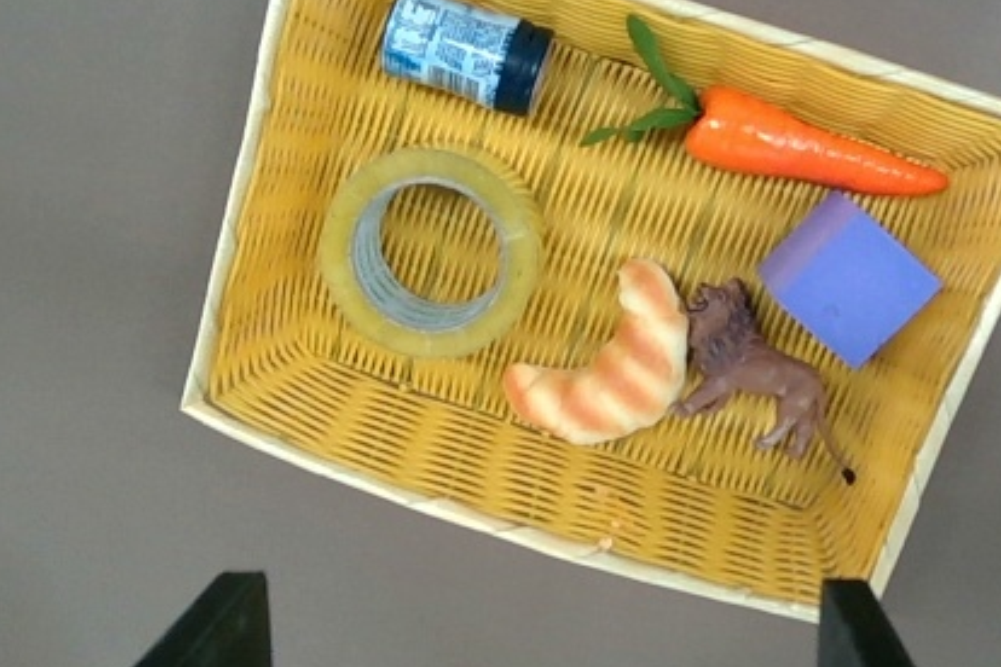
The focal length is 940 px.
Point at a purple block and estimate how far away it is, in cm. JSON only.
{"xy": [837, 274], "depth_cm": 46.4}
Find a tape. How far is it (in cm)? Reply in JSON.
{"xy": [419, 327], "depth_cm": 49.3}
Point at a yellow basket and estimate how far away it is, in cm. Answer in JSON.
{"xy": [683, 508], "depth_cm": 53.6}
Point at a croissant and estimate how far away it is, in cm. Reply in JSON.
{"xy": [596, 402], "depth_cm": 51.1}
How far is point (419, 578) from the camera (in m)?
0.58
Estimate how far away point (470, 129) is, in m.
0.52
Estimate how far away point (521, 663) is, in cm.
58.8
